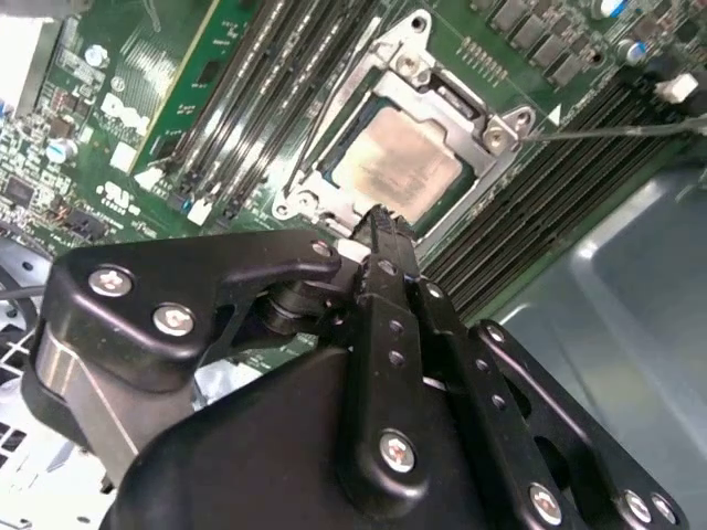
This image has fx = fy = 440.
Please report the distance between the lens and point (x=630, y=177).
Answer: It's 7.4 in away.
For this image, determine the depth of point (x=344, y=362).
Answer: About 3.3 in from the camera.
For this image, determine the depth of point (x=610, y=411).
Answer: 5.9 in, roughly.
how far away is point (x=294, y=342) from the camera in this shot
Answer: I'd say 9.6 in.
